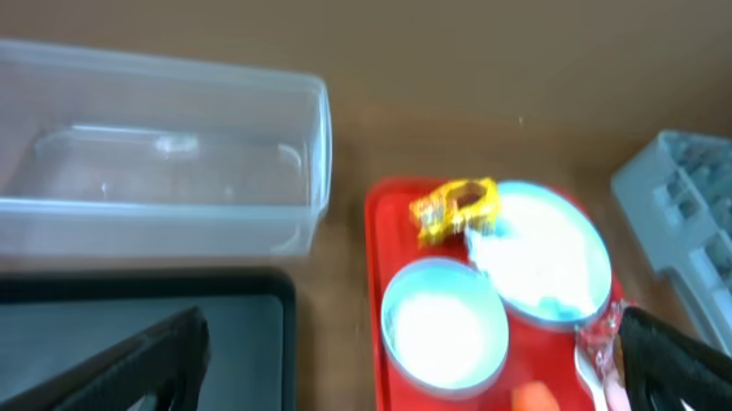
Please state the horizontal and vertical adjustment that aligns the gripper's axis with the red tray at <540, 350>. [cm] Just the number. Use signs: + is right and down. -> (12.7, 27.3)
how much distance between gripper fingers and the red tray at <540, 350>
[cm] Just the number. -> 38.3
